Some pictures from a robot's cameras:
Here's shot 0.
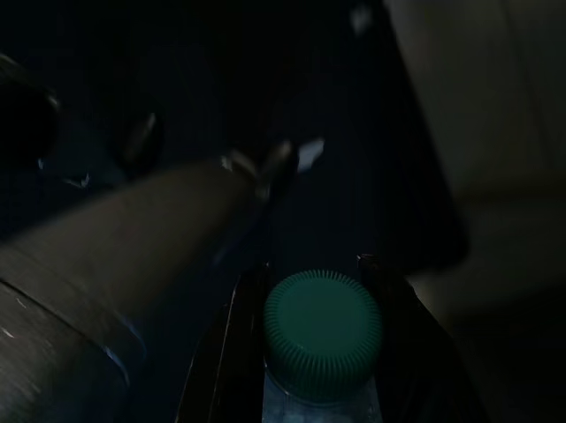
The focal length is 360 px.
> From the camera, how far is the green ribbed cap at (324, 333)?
Approximately 7.5 cm.
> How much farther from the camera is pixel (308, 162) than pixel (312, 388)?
Pixel (308, 162) is 58.8 cm farther back.
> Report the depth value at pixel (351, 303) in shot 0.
It's 8.1 cm away.
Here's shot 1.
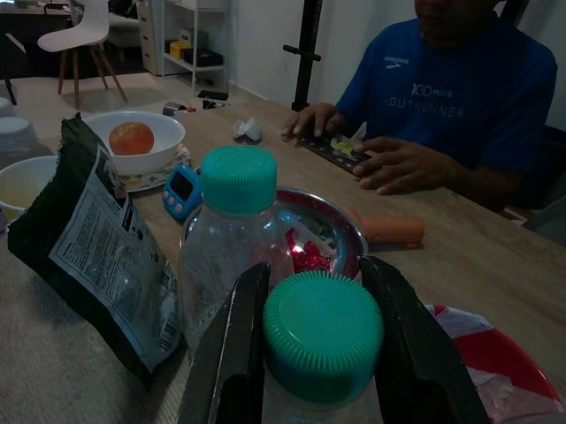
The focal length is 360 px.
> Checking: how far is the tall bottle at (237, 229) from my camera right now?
Roughly 13.5 cm.
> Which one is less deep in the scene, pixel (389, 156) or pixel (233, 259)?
I'd say pixel (233, 259).
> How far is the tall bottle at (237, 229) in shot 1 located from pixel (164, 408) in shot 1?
I get 19.4 cm.
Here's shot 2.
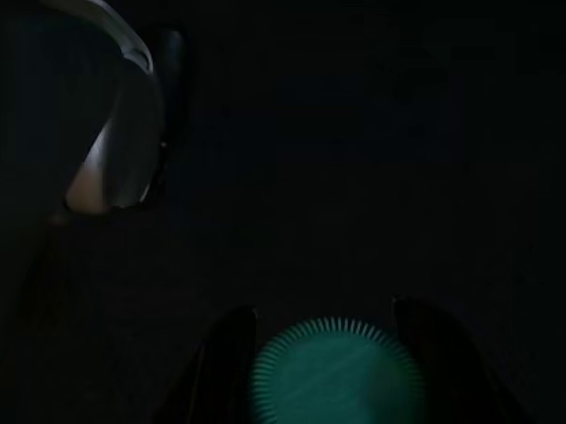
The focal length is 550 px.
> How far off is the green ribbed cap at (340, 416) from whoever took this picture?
7.8 cm.
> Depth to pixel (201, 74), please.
Roughly 53.8 cm from the viewpoint.
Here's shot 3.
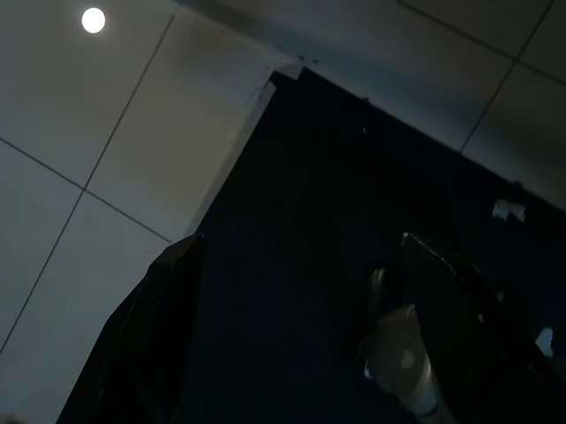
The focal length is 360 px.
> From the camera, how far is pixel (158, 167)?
That's 64.7 cm.
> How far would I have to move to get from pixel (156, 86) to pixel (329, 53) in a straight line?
Around 31.6 cm, point to point.
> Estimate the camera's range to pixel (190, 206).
About 64.5 cm from the camera.
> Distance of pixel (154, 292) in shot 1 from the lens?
Close to 26.7 cm.
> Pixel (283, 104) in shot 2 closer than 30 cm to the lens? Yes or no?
No.
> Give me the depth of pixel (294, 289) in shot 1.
Pixel (294, 289) in shot 1 sits about 8.7 cm away.
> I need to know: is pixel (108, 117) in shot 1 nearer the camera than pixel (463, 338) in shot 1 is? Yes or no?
No.
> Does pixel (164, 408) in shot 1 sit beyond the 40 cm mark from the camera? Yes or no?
No.
